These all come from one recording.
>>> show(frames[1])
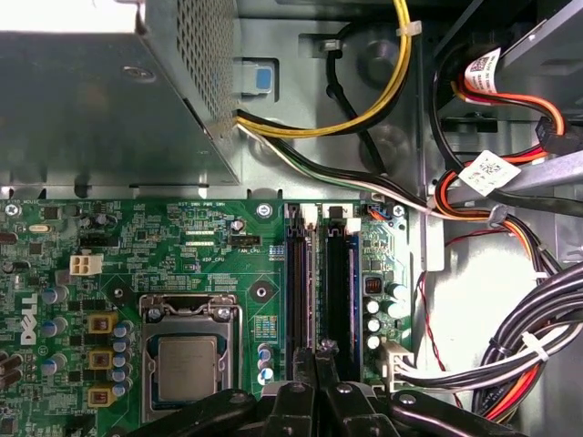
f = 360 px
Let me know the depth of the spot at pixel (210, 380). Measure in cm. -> 18.4
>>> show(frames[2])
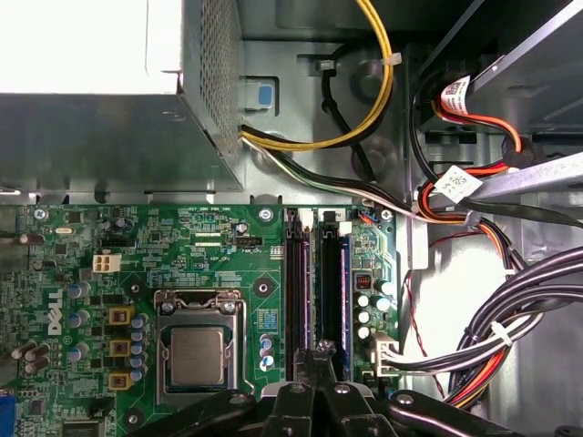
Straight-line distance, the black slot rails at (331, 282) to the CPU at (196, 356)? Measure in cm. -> 8.8
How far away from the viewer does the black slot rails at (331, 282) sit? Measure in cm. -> 20.6
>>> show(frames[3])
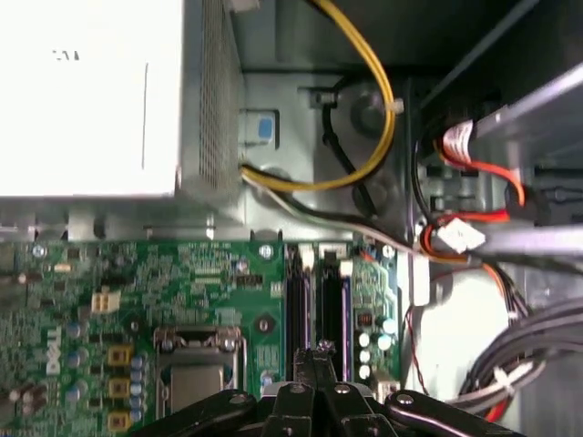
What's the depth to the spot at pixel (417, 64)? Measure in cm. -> 21.7
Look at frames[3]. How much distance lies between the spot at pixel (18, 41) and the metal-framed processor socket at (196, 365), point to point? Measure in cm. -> 17.6
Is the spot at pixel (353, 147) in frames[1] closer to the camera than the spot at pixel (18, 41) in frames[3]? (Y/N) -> N
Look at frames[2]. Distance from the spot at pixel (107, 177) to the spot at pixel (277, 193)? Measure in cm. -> 9.7
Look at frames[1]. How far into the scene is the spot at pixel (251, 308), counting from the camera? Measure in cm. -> 19.2
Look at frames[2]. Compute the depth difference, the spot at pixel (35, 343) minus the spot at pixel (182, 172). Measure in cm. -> 4.5
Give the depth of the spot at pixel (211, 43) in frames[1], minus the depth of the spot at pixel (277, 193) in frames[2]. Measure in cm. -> -11.3
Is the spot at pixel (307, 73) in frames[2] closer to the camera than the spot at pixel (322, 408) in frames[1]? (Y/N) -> N
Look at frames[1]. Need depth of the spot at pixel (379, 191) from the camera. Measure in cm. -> 19.1
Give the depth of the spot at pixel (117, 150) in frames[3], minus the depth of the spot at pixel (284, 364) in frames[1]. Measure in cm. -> -11.6
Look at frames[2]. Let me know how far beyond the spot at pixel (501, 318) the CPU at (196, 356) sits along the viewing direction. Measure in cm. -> 3.6
